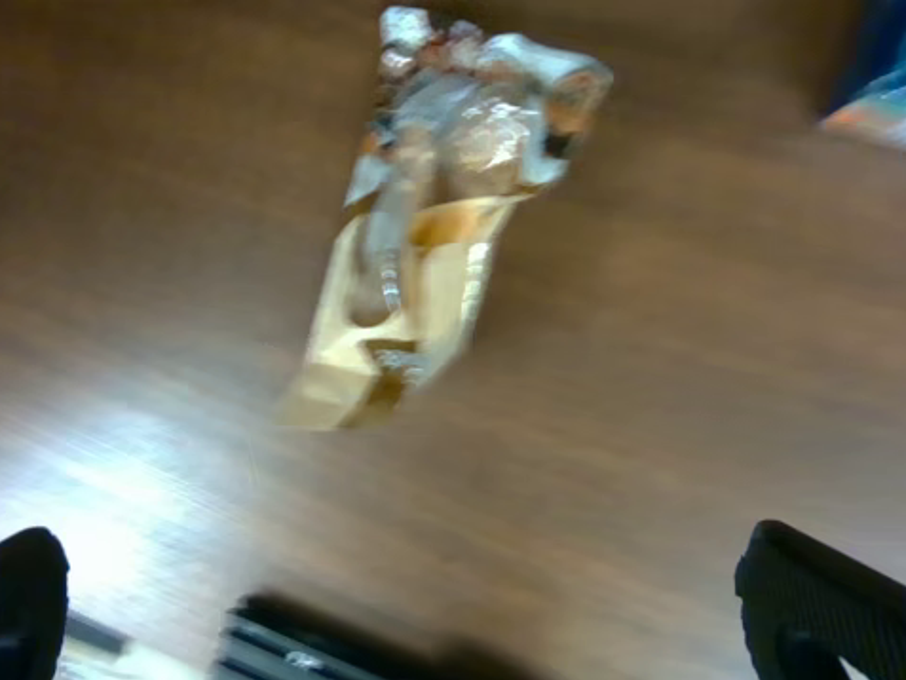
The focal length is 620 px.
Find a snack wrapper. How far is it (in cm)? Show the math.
Pixel: (489, 101)
Opposite edges: (407, 394), (500, 35)
Apparent span = √((500 − 407)² + (394 − 35)²) = 371 px
Physical span ≈ 16.8 cm
Distance from the camera = focal length × physical span ÷ apparent span = 620 × 16.8 ÷ 371 = 28.1 cm
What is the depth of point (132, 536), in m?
0.376
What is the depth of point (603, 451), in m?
0.320
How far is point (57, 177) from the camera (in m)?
0.364
